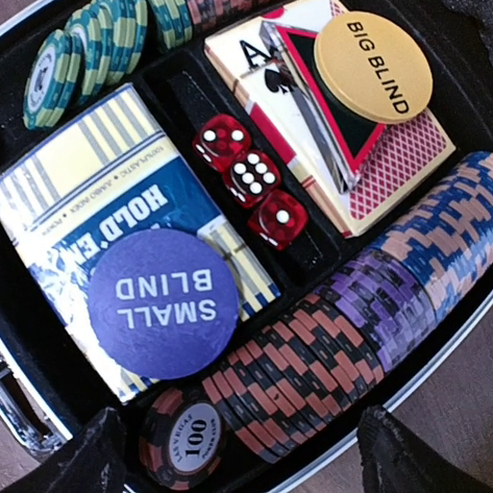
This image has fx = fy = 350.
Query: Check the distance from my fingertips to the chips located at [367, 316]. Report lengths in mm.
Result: 49
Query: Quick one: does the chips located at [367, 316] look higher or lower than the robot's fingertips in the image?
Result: higher
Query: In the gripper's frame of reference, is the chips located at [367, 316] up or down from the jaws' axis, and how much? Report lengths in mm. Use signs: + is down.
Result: -28
